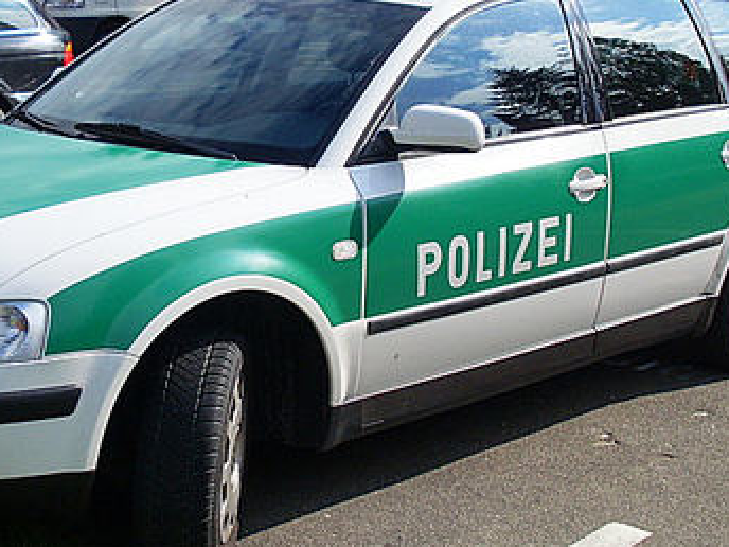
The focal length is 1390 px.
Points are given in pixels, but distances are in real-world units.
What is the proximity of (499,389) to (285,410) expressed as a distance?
922 millimetres

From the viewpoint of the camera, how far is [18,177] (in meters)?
4.06

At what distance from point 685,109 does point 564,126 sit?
80 cm

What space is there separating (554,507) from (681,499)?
45 cm

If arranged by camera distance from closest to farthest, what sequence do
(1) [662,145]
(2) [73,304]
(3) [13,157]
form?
(2) [73,304] < (3) [13,157] < (1) [662,145]

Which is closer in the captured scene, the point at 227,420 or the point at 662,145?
the point at 227,420

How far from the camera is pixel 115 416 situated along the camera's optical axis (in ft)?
12.4

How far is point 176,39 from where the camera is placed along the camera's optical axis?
16.4ft

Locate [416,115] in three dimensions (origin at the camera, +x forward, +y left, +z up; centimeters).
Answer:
(420, -16, 48)

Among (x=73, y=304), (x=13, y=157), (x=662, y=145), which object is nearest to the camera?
(x=73, y=304)

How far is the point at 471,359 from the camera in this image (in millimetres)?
4646

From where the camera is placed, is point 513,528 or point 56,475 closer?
point 56,475

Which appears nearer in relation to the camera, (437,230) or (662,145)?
(437,230)

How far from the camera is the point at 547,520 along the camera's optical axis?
4484mm

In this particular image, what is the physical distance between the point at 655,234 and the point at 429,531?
161 cm

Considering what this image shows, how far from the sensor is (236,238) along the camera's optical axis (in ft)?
12.6

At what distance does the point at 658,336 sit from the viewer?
218 inches

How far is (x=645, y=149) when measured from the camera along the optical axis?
521cm

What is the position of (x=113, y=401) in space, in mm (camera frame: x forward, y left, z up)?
(3573, 649, -332)

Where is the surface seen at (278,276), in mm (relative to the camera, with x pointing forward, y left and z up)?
(3901, 241, -9)

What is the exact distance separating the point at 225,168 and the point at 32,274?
86cm

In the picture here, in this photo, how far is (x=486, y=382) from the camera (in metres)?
4.76

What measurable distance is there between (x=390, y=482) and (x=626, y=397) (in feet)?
4.79
